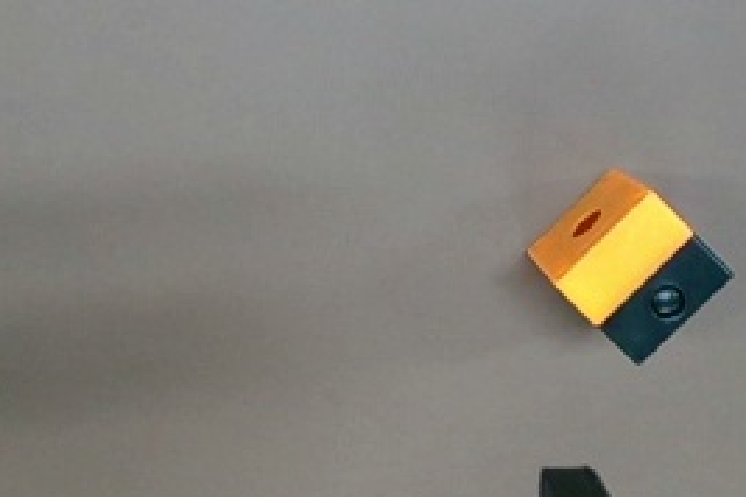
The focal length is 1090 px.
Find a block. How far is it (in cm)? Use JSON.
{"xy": [618, 255], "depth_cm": 56.6}
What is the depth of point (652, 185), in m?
0.64
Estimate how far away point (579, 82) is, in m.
0.63
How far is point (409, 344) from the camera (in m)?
0.65
